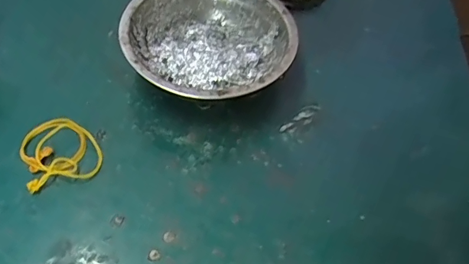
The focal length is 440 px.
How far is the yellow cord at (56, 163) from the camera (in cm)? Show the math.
Opposite edges: (22, 161), (97, 141)
Actual size ~ 5.4 cm
Apparent size = sqrt((97 - 22)**2 + (161 - 141)**2) = 78 px
Depth = focal length * actual size / apparent size = 440 * 5.4 / 78 = 30.5 cm
